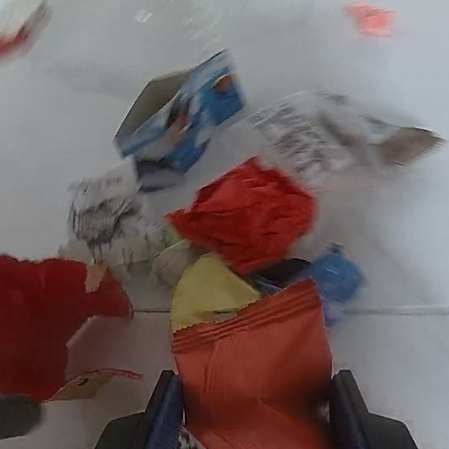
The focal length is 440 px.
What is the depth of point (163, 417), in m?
0.095
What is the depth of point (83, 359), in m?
0.227
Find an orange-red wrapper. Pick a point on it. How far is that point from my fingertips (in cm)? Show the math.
Where the fingertips would meet: pixel (258, 396), depth ≈ 12.9 cm
Orange-red wrapper: pixel (249, 216), depth ≈ 19.1 cm
Ahead = object depth - fingertip depth = 19.1 - 12.9 = 6.2 cm
Right of the fingertips ≈ -0.3 cm
Down from the fingertips ≈ -6.3 cm
Distance = sqrt(ahead^2 + right^2 + down^2) = sqrt(6.2^2 + (-0.3)^2 + (-6.3)^2) = 8.8 cm
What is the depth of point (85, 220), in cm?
21.8
